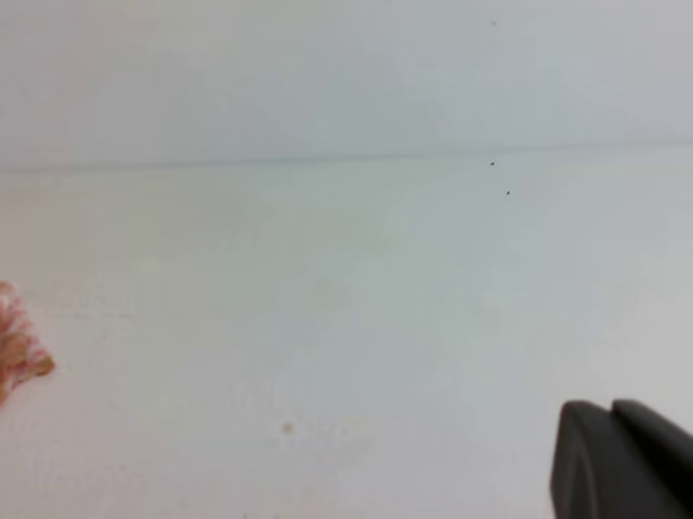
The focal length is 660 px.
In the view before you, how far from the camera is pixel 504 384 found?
405 mm

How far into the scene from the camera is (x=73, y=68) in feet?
1.768

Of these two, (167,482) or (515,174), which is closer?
(167,482)

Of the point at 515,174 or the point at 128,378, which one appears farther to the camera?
the point at 515,174

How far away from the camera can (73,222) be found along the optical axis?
0.517m

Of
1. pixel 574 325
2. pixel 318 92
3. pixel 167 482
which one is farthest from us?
pixel 318 92

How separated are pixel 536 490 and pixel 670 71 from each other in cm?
48.7

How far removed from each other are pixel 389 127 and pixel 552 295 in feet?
0.784

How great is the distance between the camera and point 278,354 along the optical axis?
0.414 metres

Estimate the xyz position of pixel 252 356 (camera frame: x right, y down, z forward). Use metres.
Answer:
(-0.051, 0.048, 0.410)

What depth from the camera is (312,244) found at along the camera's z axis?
1.692 feet

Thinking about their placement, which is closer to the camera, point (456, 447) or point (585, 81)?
point (456, 447)

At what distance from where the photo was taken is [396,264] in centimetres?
50.3

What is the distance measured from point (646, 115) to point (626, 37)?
0.096 meters

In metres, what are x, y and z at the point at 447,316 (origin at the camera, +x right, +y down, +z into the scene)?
(0.078, 0.026, 0.456)

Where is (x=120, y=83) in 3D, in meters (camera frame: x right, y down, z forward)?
(-0.178, -0.163, 0.554)

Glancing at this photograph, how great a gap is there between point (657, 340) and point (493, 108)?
28.5 cm

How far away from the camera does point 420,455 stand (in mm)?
357

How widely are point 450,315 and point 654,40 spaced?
0.368 meters

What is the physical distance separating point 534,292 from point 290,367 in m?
0.196

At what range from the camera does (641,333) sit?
0.454 metres

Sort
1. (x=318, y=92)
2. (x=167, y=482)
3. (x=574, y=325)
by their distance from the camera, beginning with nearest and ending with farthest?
(x=167, y=482) → (x=574, y=325) → (x=318, y=92)

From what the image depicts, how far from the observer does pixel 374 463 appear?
35.1cm
